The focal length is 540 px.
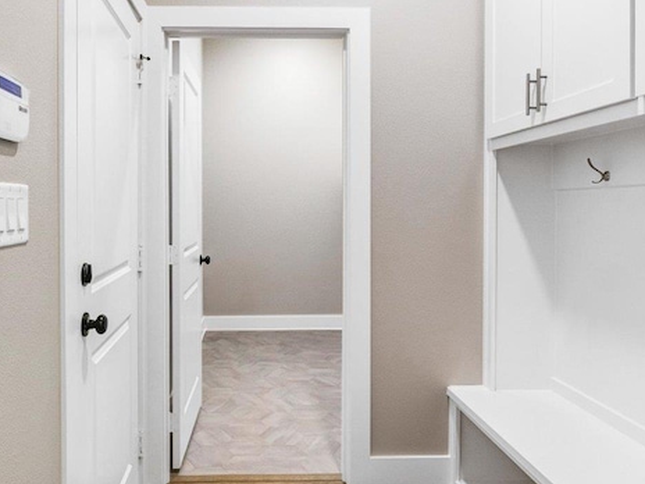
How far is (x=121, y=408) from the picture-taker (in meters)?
1.87

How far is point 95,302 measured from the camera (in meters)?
1.53

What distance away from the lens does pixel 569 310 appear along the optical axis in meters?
2.20

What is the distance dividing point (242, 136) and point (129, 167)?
3196 millimetres

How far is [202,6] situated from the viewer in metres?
2.23

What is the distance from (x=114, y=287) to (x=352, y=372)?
42.9 inches

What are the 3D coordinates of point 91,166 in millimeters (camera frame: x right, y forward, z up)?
(-662, 1481, 216)

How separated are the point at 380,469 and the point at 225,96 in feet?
12.3

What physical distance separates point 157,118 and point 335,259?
3.24 meters

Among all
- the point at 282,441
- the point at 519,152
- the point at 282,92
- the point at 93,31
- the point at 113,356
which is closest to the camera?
the point at 93,31

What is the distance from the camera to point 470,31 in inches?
91.8

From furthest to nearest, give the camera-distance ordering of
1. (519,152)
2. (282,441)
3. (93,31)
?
(282,441)
(519,152)
(93,31)

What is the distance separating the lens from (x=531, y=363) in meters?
2.31

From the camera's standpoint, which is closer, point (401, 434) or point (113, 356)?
point (113, 356)

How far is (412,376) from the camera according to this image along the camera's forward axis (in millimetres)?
2389

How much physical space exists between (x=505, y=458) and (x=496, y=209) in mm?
1034

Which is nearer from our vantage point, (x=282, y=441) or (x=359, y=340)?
(x=359, y=340)

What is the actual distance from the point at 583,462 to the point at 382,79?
1.56 meters

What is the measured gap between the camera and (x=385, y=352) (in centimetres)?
237

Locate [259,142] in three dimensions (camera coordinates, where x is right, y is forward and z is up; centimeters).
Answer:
(-61, 510, 95)

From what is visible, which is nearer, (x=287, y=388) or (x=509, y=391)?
(x=509, y=391)

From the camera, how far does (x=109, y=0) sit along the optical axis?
5.29ft

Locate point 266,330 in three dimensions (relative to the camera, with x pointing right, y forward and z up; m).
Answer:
(-0.55, 5.20, -0.85)
